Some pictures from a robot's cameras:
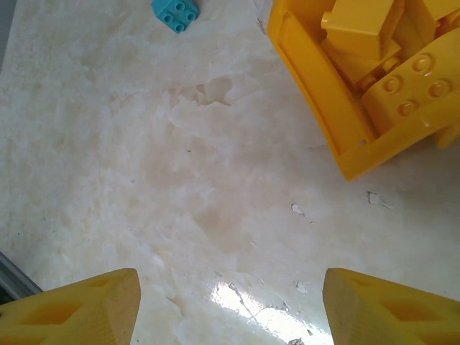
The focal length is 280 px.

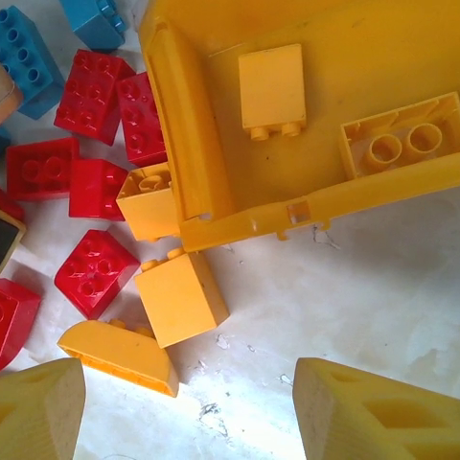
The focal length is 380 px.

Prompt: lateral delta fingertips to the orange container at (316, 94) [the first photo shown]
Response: 0.05 m right

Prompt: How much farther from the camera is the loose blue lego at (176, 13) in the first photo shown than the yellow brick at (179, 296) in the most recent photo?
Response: 0.08 m

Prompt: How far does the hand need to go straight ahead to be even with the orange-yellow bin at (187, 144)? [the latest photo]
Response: Around 0.11 m

